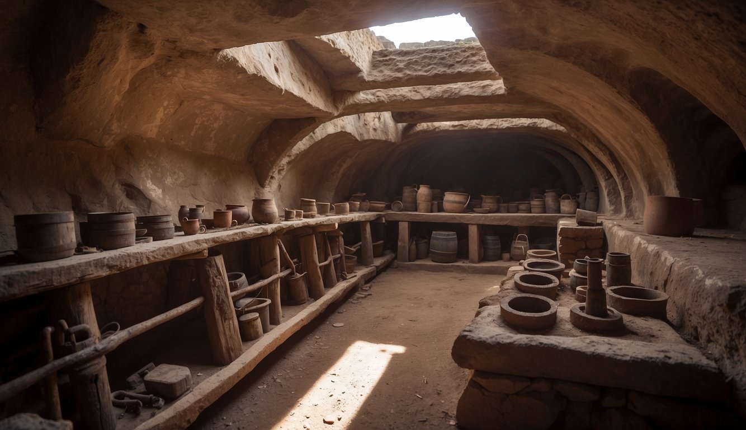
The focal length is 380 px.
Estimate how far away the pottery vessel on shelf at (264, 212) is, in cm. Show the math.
Endpoints: (251, 211), (277, 211)
Real size ≈ 31.6 cm
Size in pixels = 277 - 251 = 26 px
Distance from the camera = focal length * real size / size in pixels = 380 * 31.6 / 26 = 461.8 cm
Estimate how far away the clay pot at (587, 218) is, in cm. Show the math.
Endpoints: (575, 217), (597, 217)
Real size ≈ 33.2 cm
Size in pixels = 597 - 575 = 22 px
Distance from the camera = focal length * real size / size in pixels = 380 * 33.2 / 22 = 573.5 cm
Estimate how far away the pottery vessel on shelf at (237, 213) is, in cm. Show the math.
Endpoints: (225, 209), (248, 209)
Real size ≈ 26.2 cm
Size in pixels = 248 - 225 = 23 px
Distance from the camera = focal length * real size / size in pixels = 380 * 26.2 / 23 = 432.9 cm
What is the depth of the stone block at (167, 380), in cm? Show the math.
Endpoints: (143, 381), (192, 381)
Real size ≈ 35.4 cm
Size in pixels = 192 - 143 = 49 px
Distance from the camera = focal length * real size / size in pixels = 380 * 35.4 / 49 = 274.5 cm
